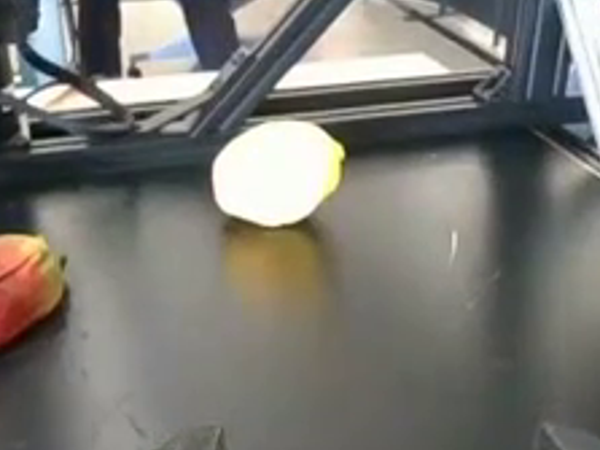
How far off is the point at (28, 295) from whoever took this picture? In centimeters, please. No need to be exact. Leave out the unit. 36
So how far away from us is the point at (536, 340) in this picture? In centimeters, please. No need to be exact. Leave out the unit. 36
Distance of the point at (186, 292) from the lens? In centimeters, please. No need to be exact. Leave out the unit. 40
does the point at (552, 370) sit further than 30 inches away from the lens No.
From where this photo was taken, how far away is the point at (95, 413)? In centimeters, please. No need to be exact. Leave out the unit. 32
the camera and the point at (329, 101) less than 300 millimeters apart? No.
